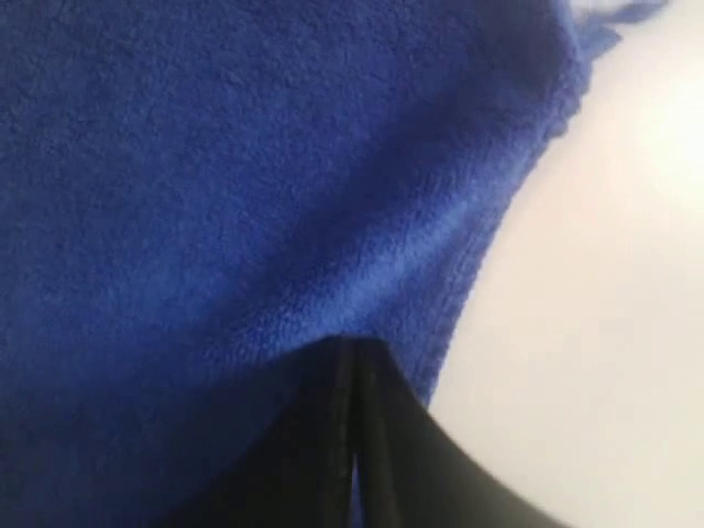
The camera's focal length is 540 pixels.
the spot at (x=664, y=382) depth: 4.4 inches
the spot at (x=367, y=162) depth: 4.4 inches
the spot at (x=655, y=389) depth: 4.4 inches
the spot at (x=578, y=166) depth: 4.1 inches
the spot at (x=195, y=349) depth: 4.3 inches
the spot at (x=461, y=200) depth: 4.3 inches
